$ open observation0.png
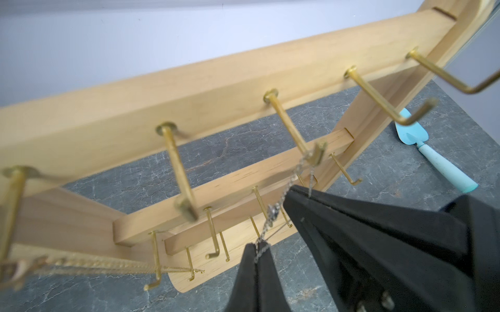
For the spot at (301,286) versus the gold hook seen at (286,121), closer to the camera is the gold hook seen at (286,121).
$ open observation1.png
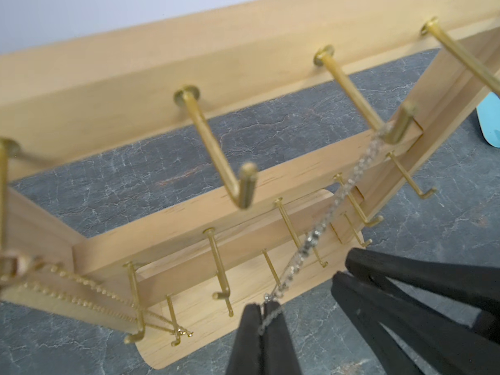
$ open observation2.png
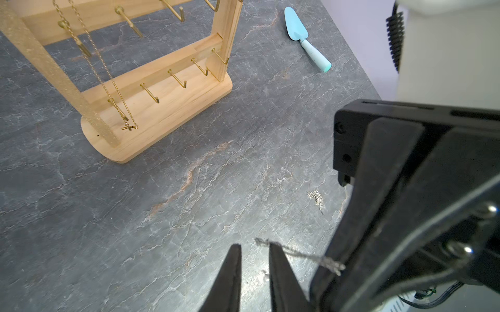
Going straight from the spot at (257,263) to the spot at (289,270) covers 24.3 cm.
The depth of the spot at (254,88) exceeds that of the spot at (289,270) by 31.8 cm.
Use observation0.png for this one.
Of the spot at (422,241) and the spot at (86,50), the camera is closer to the spot at (422,241).
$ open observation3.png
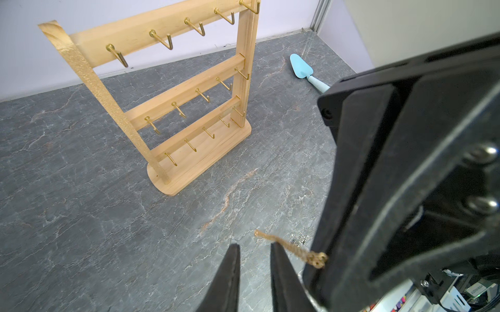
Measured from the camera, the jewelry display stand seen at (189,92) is 25.8 cm away.
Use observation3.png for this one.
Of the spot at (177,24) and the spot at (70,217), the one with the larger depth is the spot at (70,217).
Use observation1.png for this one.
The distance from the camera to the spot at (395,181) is 20.5 cm.
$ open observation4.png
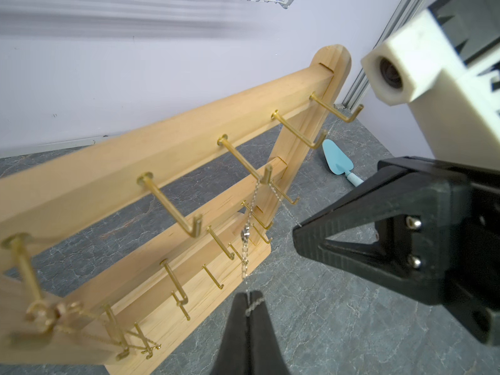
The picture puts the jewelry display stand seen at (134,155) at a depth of 7.7 cm.
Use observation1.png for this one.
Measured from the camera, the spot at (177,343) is 26.6 cm away.
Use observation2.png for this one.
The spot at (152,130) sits 28.1 cm from the camera.
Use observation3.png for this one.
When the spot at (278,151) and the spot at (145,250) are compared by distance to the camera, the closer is the spot at (145,250).
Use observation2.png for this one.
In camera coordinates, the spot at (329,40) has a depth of 55.0 cm.
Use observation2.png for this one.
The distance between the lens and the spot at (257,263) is 28.4 cm.
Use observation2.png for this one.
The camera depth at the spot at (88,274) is 21.6 cm.
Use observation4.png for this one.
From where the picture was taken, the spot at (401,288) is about 10.9 cm away.
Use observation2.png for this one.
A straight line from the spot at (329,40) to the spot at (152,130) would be 56.7 cm long.
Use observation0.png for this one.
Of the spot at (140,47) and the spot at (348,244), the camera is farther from the spot at (140,47).
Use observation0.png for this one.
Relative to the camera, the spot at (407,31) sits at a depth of 8.1 cm.
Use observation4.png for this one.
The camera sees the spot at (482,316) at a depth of 8.7 cm.
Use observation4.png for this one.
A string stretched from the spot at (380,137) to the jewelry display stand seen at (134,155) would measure 72.8 cm.
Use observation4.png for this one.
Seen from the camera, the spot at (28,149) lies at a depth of 36.6 cm.
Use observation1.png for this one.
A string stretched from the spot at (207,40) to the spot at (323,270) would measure 27.8 cm.
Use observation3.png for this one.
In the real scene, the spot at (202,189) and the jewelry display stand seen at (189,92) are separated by 19.5 cm, point to point.
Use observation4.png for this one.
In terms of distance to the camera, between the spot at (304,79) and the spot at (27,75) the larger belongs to the spot at (27,75).
